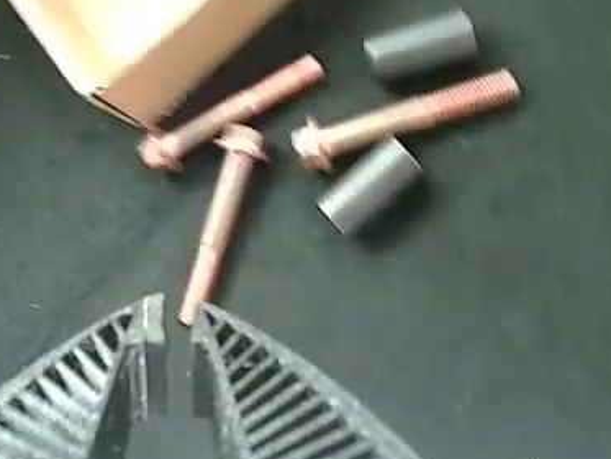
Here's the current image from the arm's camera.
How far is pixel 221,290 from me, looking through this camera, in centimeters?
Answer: about 26.6 cm
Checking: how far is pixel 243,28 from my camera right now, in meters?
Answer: about 0.269 m
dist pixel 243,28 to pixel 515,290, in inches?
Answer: about 5.1 in
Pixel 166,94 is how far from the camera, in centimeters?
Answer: about 27.1 cm
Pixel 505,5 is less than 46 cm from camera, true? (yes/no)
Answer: yes
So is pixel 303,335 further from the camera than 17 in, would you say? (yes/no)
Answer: no
